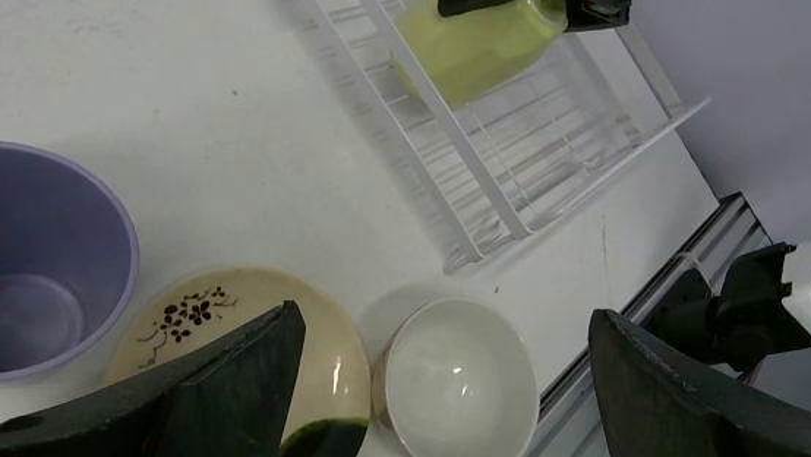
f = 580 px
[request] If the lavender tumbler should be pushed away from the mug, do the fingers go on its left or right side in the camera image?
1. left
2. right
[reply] 2
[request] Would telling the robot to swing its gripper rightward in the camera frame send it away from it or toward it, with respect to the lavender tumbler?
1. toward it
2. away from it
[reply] 2
